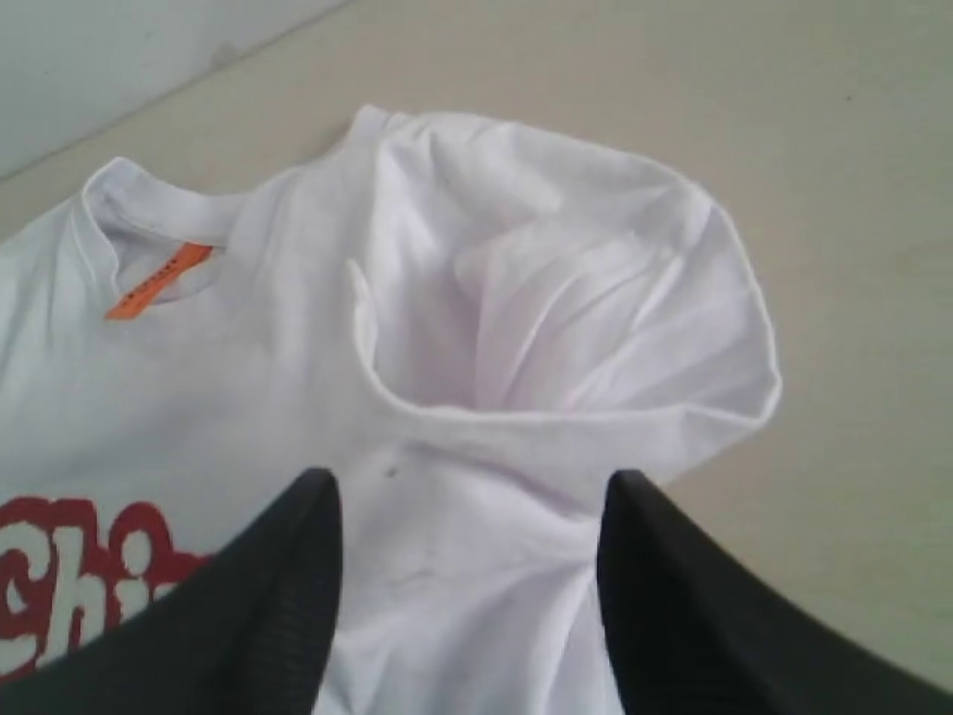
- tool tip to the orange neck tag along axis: 0.212 m
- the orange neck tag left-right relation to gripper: Left
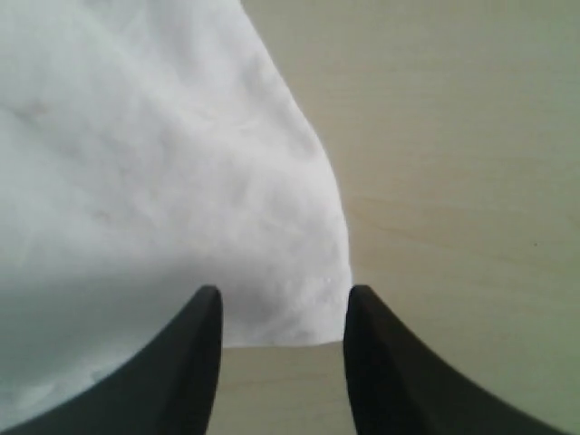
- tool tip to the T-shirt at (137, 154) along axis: 0.049 m
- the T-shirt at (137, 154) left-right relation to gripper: Left
